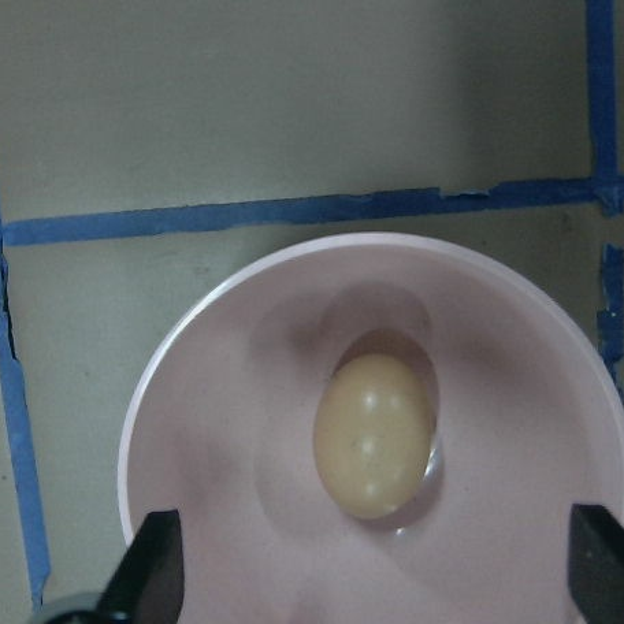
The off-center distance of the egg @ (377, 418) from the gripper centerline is 0.7 centimetres to the right.
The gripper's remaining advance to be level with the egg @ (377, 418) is 5.7 centimetres.
